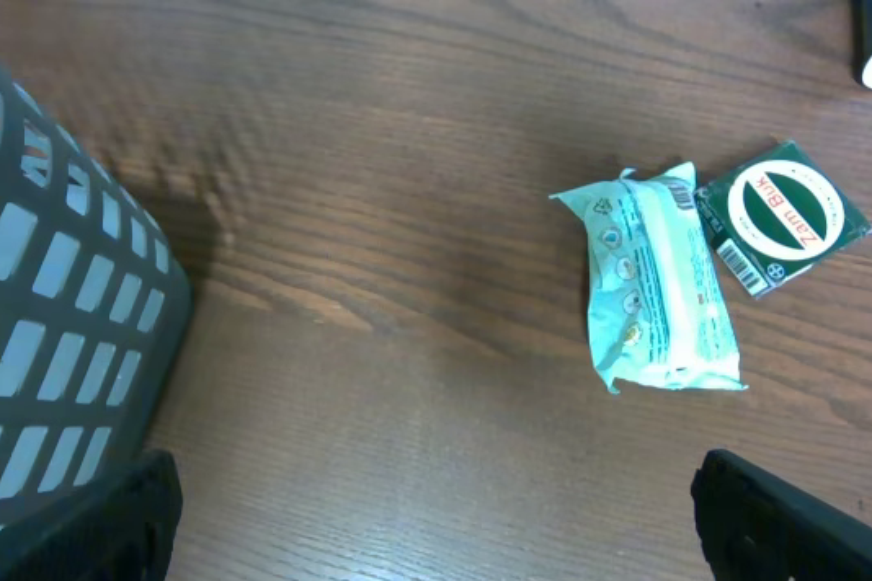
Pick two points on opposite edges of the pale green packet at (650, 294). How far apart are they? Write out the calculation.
Actual size ≈ 11.1 cm
Endpoints: (621, 174), (673, 389)
Size in the image = √((673 − 621)² + (389 − 174)²) = 221 px
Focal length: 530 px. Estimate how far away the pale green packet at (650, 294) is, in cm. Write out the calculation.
Depth = focal length × actual size ÷ size in the image = 530 × 11.1 ÷ 221 = 26.6 cm
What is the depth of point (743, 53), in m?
0.329
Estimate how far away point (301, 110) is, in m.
0.347
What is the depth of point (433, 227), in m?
0.314
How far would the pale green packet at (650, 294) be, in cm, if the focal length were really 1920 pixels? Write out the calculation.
Depth = focal length × actual size ÷ size in the image = 1920 × 11.1 ÷ 221 = 96.4 cm
